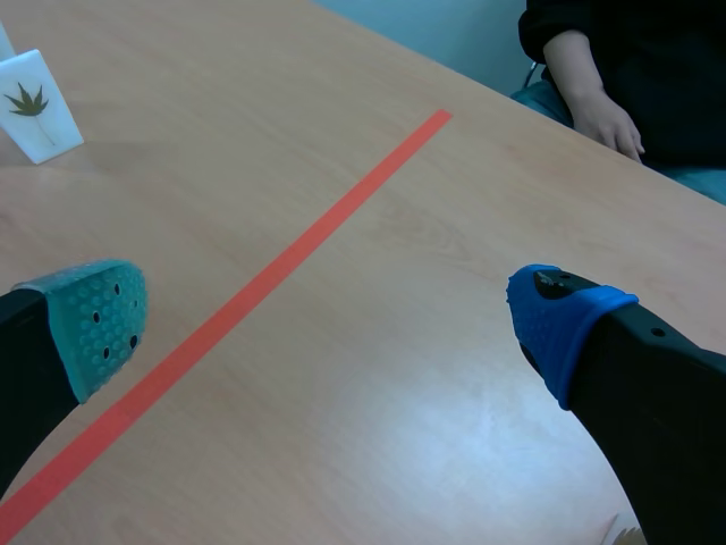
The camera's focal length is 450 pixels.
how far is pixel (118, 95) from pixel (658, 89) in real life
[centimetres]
74.4

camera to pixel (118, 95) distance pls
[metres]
0.495

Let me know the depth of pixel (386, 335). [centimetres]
37.5

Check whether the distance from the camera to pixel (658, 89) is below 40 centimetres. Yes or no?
no

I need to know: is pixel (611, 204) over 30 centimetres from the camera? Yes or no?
yes

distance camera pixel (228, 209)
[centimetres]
42.6

